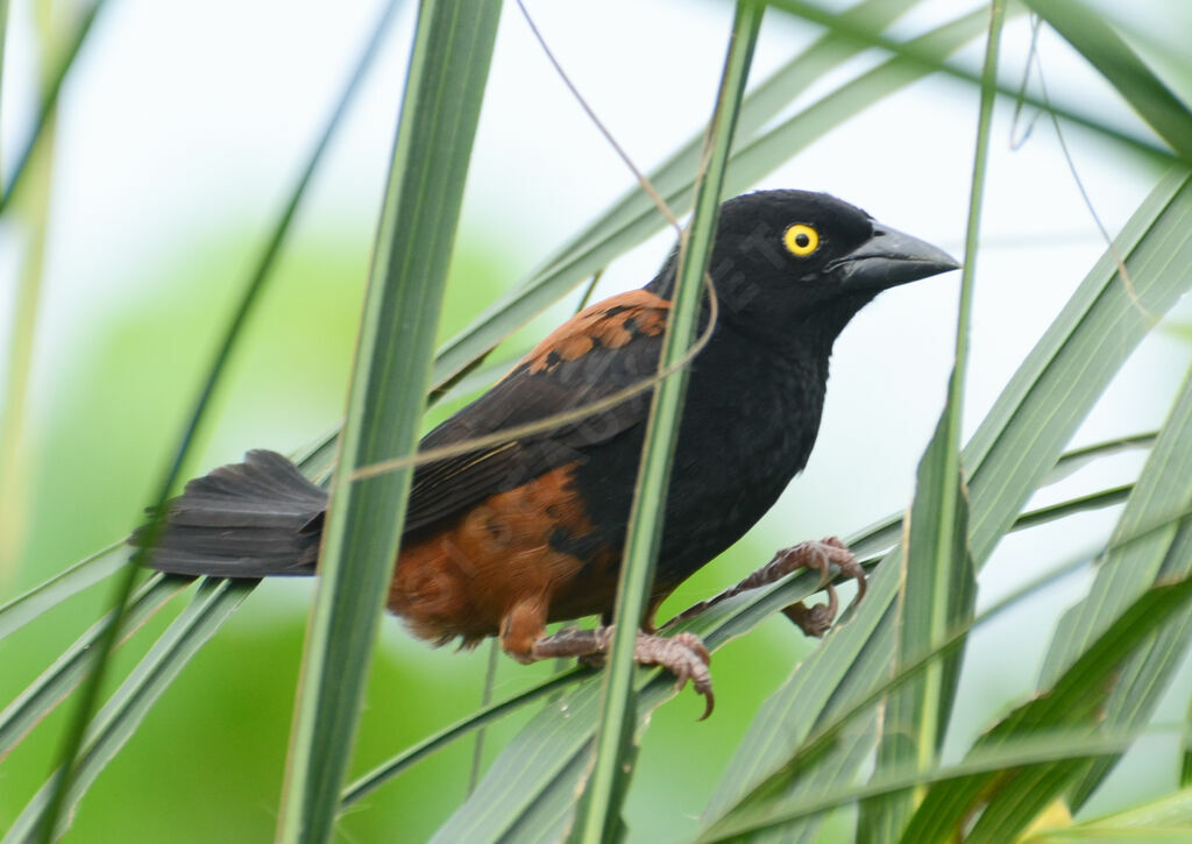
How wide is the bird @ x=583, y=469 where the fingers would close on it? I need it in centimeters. 6.7
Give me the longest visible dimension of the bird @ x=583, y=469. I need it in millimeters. 140
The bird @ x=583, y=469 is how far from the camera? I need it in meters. 0.304
